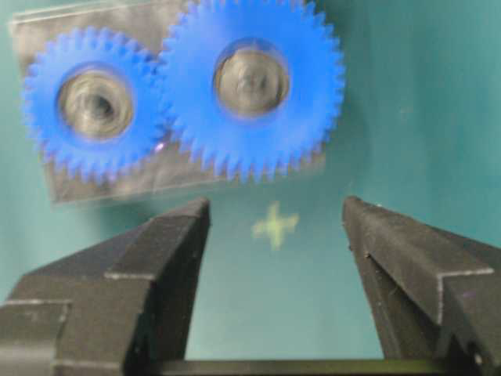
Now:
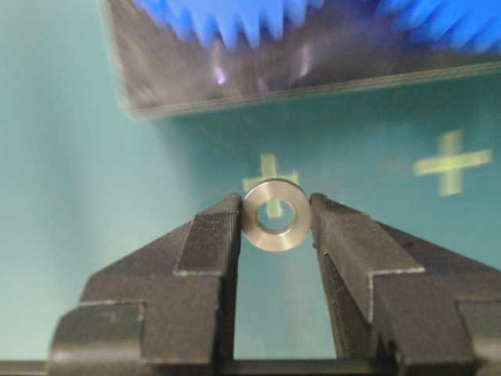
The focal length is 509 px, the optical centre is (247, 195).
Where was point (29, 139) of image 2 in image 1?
out of view
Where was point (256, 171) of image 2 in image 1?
hidden
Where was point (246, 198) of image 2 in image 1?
moved
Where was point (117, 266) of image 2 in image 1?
on the gripper
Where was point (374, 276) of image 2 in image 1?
on the gripper
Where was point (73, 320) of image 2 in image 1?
on the gripper
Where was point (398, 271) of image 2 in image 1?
on the gripper
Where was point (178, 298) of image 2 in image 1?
on the gripper
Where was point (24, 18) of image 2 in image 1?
out of view
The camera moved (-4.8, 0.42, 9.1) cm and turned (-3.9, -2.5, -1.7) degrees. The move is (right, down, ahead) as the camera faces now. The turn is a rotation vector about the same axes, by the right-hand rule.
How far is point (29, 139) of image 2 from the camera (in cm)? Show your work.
Match in image 1: out of view, so can't triangulate
Depth ≈ 21.0 cm
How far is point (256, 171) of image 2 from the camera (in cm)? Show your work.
Match in image 1: hidden, so can't triangulate
Depth ≈ 21.2 cm
